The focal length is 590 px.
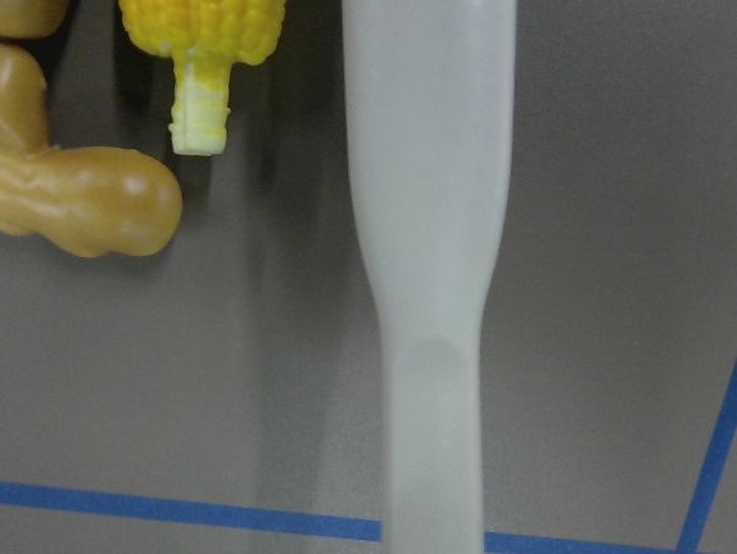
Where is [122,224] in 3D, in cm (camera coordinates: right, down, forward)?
(-8.3, -1.8, 20.1)

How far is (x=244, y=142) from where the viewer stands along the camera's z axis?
223 mm

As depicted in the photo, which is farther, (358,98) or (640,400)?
(640,400)

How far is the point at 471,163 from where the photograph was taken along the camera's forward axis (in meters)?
0.119

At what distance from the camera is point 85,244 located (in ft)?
0.678

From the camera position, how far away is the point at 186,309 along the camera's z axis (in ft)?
0.767

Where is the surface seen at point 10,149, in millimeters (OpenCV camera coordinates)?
(-118, -42, 198)

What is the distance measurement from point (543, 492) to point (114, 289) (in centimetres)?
20.0

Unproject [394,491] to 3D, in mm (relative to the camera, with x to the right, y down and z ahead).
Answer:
(6, 45, 124)

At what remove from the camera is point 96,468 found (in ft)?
0.799

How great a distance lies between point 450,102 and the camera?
11.7cm

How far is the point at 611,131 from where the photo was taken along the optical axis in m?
0.232

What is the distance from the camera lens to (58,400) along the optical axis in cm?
23.7

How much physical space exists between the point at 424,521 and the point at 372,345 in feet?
0.400

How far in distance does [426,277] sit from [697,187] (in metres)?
0.174

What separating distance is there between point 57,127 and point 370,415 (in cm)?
16.3

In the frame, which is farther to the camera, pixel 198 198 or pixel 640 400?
pixel 640 400

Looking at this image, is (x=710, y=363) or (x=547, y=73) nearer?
(x=547, y=73)

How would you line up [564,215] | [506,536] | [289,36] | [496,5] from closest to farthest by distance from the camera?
[496,5], [289,36], [564,215], [506,536]

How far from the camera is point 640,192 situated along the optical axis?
238mm

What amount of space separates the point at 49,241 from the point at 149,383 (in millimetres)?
66

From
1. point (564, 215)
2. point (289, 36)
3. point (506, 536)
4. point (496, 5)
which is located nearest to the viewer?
point (496, 5)

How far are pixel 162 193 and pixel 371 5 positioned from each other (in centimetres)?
11.4
